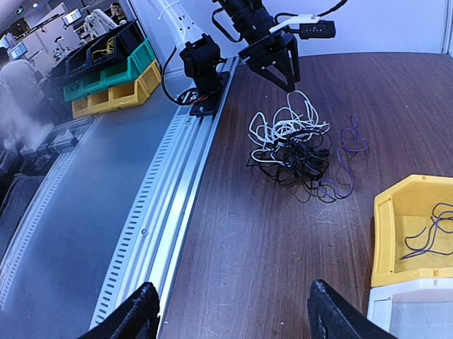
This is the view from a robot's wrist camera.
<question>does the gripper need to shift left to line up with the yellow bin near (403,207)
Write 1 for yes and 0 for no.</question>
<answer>0</answer>
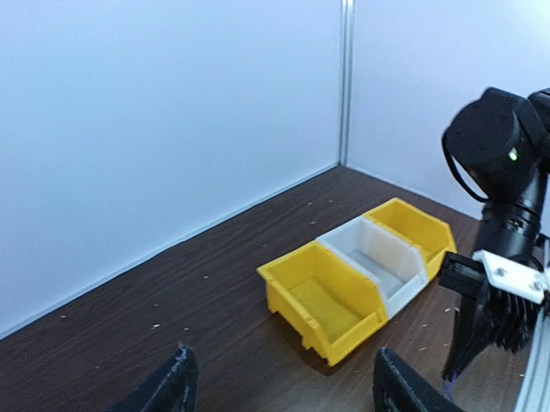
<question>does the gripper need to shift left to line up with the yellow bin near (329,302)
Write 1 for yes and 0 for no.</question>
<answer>0</answer>
